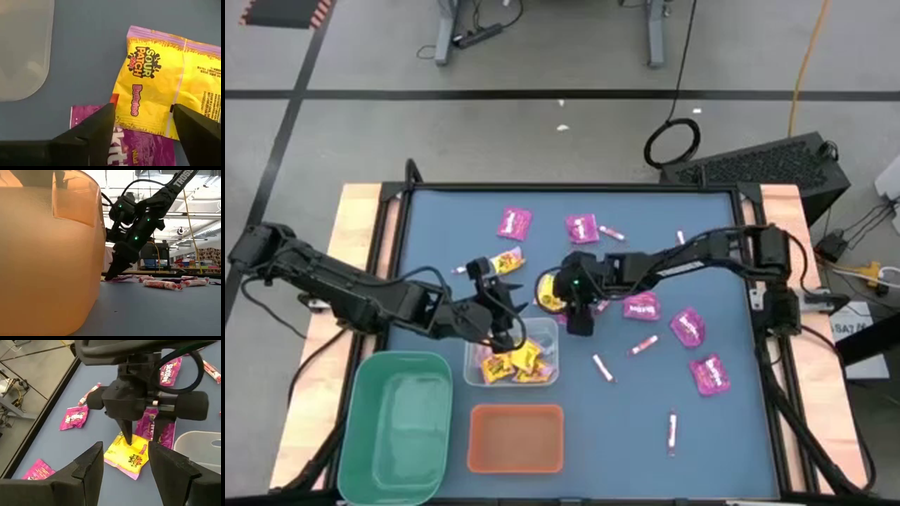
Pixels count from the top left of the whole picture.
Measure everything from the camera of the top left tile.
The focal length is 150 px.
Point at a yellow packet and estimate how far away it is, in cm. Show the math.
Pixel: (172, 80)
Opposite edges: (159, 135), (181, 37)
Apparent span = √((181 - 159)² + (135 - 37)²) = 100 px
Physical span ≈ 7.5 cm
Depth = focal length × physical span / apparent span = 150 × 7.5 / 100 = 11.2 cm
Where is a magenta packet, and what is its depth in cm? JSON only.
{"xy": [136, 147], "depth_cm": 10.0}
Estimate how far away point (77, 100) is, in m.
0.11
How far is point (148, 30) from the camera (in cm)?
11.4
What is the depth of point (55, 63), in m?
0.12
